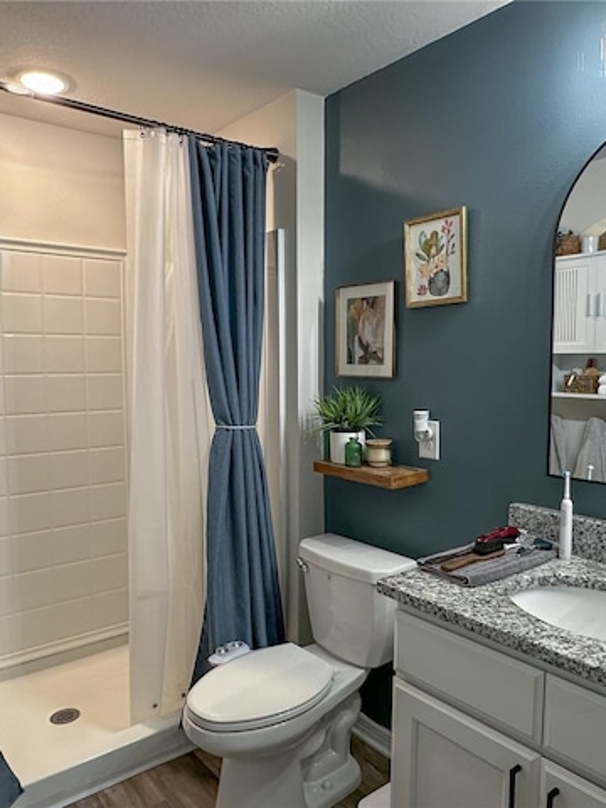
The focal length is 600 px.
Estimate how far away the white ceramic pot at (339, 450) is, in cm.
213.3
